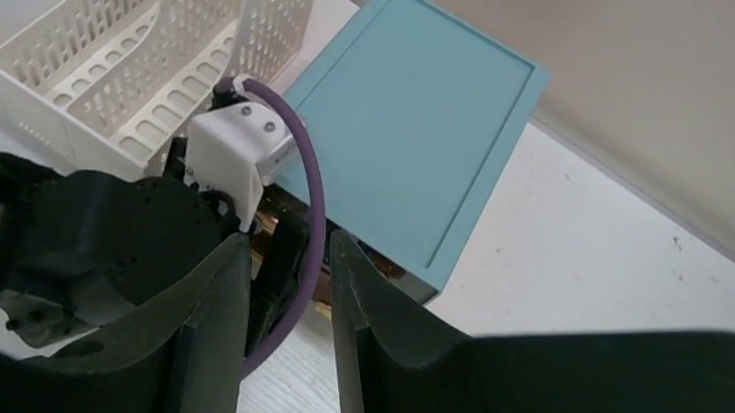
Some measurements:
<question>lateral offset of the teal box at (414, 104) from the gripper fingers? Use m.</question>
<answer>right: 0.085</answer>
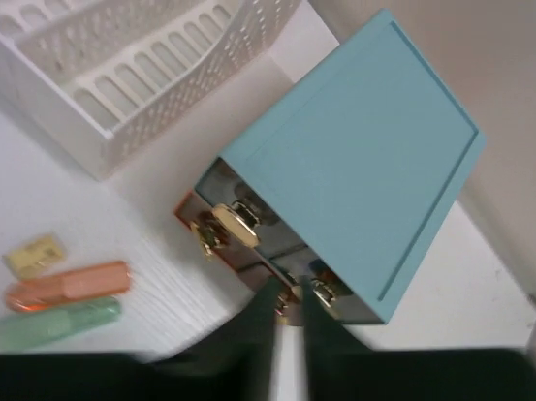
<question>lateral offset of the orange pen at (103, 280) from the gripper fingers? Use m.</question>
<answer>left: 0.154</answer>
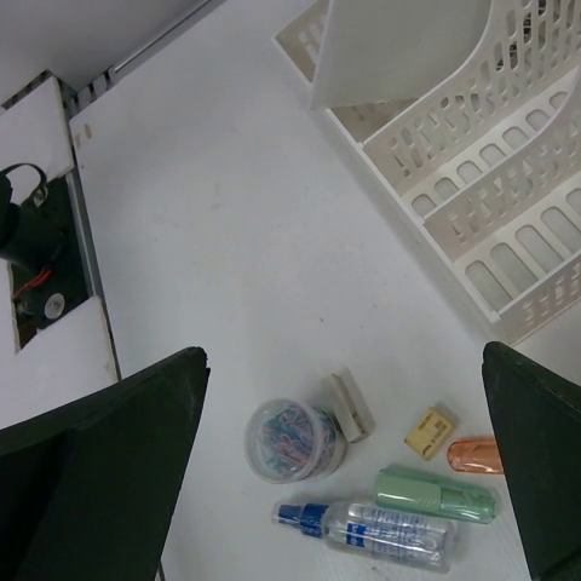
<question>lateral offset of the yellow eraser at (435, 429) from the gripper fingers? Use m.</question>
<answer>right: 0.059</answer>
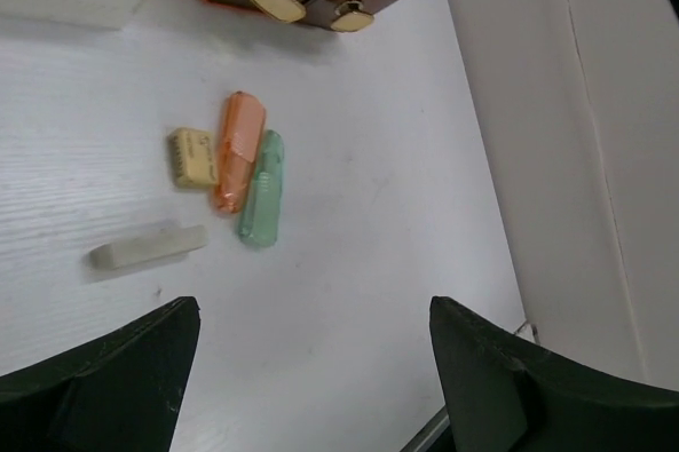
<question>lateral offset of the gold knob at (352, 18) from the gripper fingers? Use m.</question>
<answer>right: 0.026</answer>
